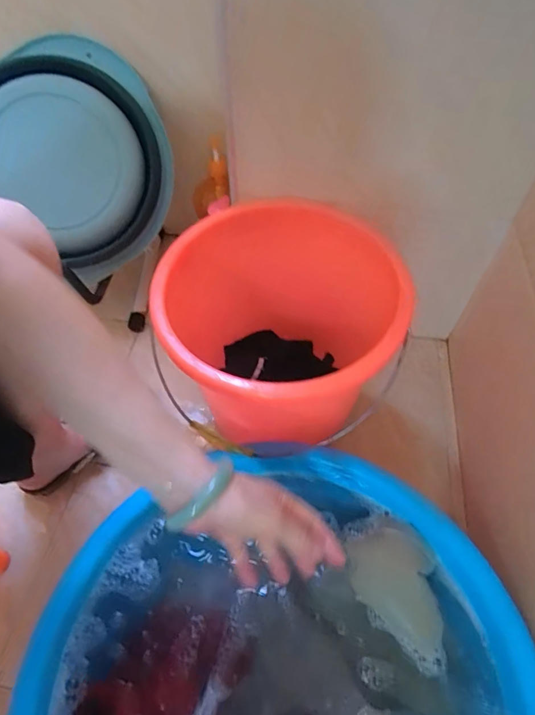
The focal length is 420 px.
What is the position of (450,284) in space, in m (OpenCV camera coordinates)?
(0.321, -0.129, 0.740)

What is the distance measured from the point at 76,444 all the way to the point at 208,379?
0.312 m

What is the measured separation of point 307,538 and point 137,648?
9.31 inches

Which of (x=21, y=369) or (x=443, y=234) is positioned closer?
(x=21, y=369)

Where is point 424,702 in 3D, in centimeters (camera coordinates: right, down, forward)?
(16.1, 35.3, 43.6)

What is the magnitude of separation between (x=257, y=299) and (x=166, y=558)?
16.22 inches

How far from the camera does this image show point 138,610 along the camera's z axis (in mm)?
459

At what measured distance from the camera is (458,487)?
65.8 centimetres

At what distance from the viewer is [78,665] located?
1.413 ft

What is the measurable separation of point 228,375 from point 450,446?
0.449 metres

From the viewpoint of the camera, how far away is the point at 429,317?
2.664 ft

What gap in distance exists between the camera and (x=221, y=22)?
0.520m

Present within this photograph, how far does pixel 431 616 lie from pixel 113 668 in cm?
33.3

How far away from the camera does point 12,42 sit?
0.736 m

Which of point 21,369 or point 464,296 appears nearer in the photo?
point 21,369

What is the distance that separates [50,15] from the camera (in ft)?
2.282

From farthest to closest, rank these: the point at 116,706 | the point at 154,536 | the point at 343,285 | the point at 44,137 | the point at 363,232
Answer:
the point at 44,137
the point at 343,285
the point at 363,232
the point at 154,536
the point at 116,706

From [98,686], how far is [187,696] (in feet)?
0.294

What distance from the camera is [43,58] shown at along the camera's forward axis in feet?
2.237

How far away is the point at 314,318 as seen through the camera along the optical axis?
0.698m

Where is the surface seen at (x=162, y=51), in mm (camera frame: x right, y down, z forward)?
(-173, -507, 693)

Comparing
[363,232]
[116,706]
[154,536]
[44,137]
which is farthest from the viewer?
[44,137]

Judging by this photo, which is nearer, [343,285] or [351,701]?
[351,701]
